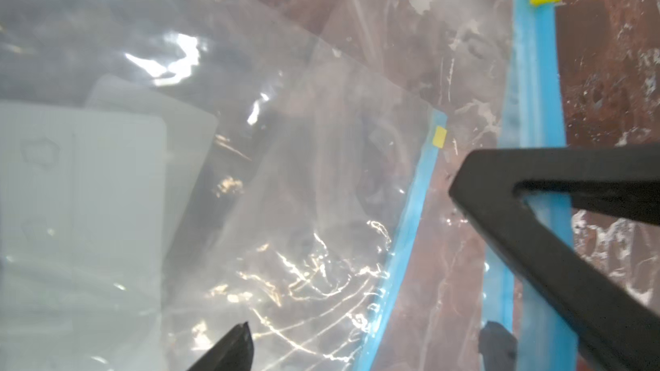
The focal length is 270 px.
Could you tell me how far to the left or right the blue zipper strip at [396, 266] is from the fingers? 0.02 meters to the right
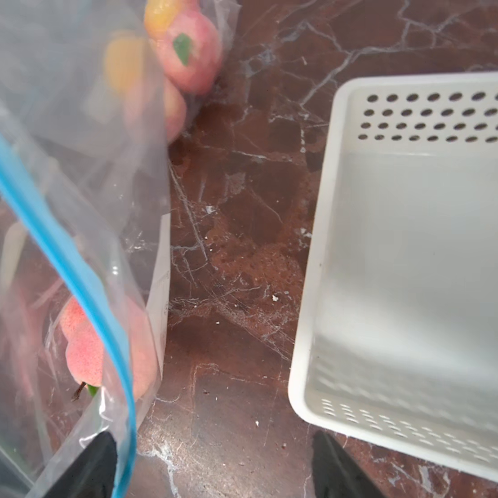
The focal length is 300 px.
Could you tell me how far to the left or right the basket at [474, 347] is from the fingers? 0.22 meters to the right
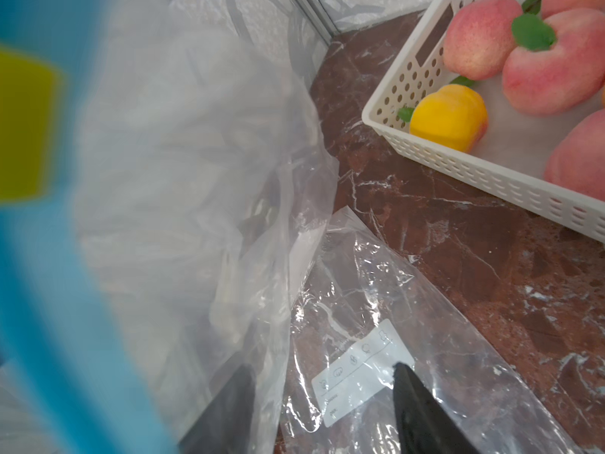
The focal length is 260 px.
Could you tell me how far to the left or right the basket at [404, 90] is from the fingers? 0.10 meters to the right
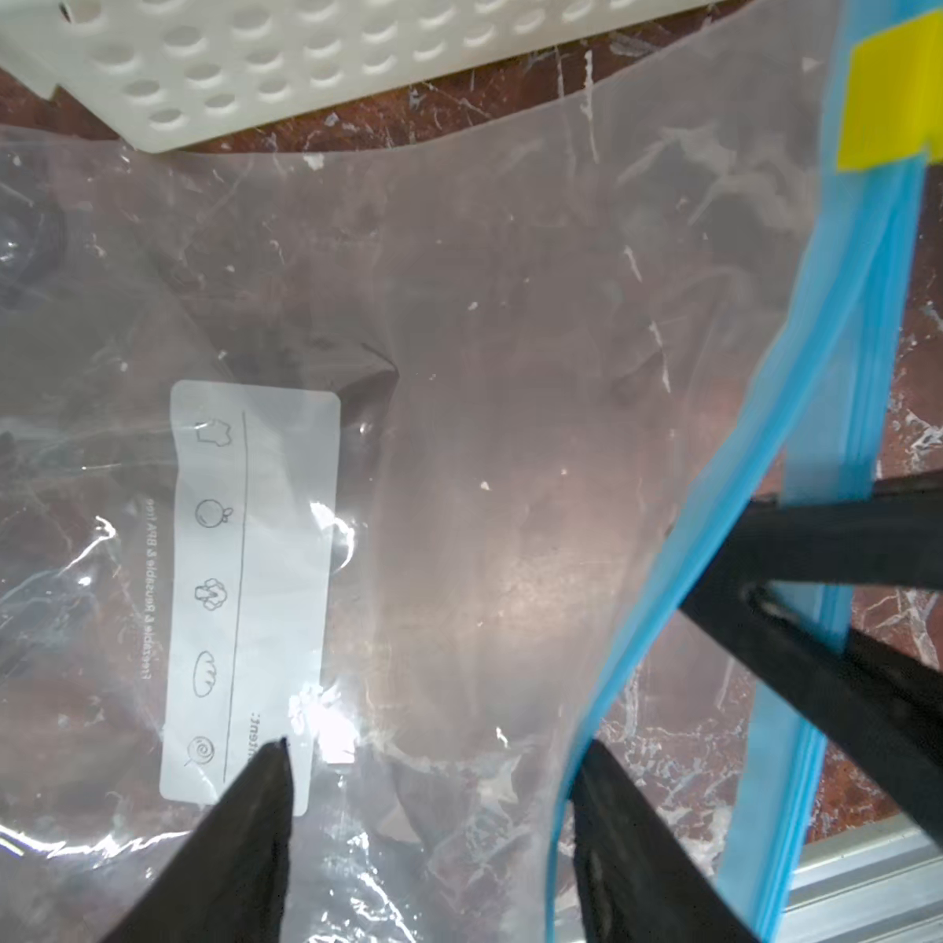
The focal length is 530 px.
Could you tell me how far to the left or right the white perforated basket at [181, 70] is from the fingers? 0.06 meters to the left
